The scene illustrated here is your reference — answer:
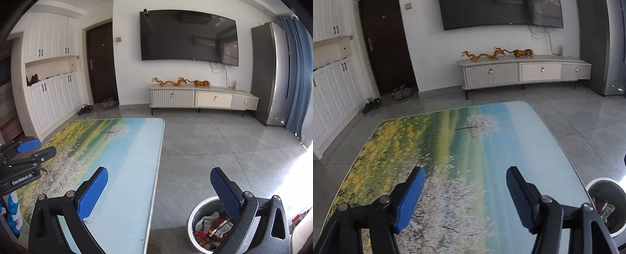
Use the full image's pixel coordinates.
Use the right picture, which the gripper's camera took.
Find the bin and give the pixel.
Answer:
(623, 199)

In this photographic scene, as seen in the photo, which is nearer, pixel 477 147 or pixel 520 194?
pixel 520 194

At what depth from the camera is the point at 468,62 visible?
5.007 ft

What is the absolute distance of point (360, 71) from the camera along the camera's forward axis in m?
2.004

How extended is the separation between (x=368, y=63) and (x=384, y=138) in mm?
2460

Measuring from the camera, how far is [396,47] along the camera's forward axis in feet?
6.683

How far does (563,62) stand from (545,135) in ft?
5.485

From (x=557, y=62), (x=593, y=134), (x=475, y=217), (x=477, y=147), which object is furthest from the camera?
(x=557, y=62)

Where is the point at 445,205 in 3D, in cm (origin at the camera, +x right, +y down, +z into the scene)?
(-4.3, 13.7, 24.4)

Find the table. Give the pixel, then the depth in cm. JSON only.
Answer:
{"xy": [493, 134], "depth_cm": 39.1}

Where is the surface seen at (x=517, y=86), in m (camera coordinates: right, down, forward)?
(0.618, -0.532, 1.882)

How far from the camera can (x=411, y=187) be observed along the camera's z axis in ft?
0.275

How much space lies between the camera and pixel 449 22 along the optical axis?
1.387 metres

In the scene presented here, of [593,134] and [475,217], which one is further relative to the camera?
[593,134]

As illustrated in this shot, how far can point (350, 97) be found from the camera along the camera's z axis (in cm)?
178.3

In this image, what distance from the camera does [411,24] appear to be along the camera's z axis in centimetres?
142.8

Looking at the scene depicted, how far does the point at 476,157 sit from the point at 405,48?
238.9 cm

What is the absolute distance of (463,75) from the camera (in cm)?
156.0

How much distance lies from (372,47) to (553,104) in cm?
279.2
